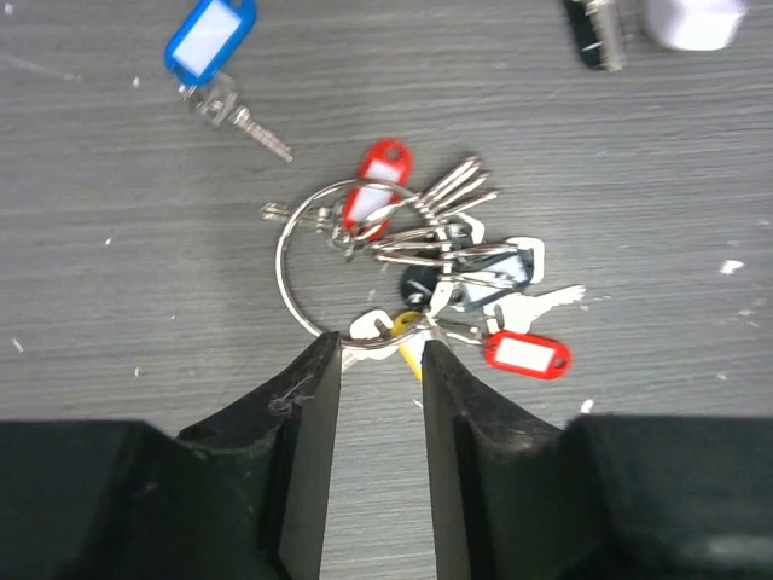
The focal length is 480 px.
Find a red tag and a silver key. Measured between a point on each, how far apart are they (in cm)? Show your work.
Red tag: at (529, 355), depth ~ 24.8 cm
Silver key: at (219, 105), depth ~ 21.0 cm
Gap in the image plane ~ 19.0 cm
Depth gap = 24.8 - 21.0 = 3.8 cm
Straight-line distance = sqrt(gap in the image plane**2 + depth gap**2) = sqrt(19.0**2 + 3.8**2) = 19.4 cm
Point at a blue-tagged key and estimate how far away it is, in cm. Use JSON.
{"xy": [219, 24], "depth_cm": 20.1}
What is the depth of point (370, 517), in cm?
26.5
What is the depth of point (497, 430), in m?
0.08
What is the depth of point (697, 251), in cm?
24.7
